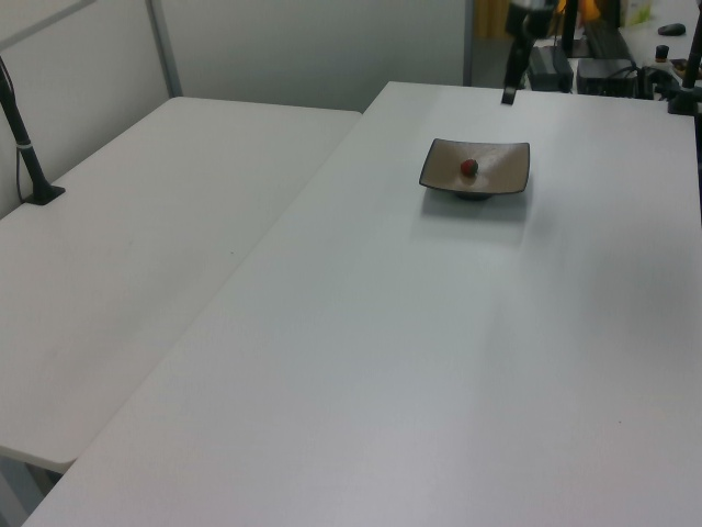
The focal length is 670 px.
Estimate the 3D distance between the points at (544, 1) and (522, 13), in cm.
4.0
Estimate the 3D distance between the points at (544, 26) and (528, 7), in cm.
4.5
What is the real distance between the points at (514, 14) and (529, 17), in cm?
2.5
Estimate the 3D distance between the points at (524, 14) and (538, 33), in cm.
4.0
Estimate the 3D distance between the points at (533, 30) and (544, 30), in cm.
2.2
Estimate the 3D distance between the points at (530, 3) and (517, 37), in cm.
6.2
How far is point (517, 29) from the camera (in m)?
1.13
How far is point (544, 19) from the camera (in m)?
1.11
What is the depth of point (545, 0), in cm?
108.4
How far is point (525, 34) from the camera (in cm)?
112.7
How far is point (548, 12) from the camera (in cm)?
111.9
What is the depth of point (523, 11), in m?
1.11
